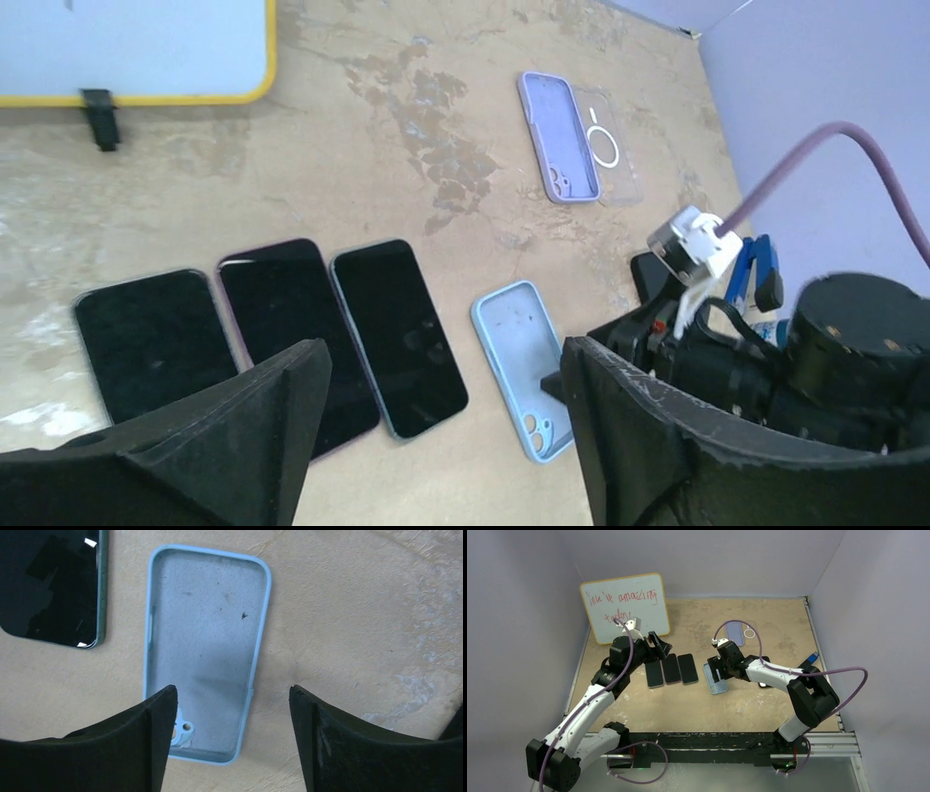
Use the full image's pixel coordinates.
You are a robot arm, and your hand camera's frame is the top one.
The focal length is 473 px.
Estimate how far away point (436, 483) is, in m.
0.35
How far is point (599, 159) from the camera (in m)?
0.55
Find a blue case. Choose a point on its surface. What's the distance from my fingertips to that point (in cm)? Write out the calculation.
Where the fingertips would meet: at (446, 347), depth ≈ 14.8 cm
Blue case: at (527, 367), depth ≈ 42.3 cm
Forward = object depth - fingertip depth = 42.3 - 14.8 = 27.5 cm
Right of the fingertips ≈ 5.7 cm
Down from the fingertips ≈ 6.5 cm
Distance = sqrt(forward^2 + right^2 + down^2) = sqrt(27.5^2 + 5.7^2 + 6.5^2) = 28.8 cm
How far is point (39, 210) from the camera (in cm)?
26.6
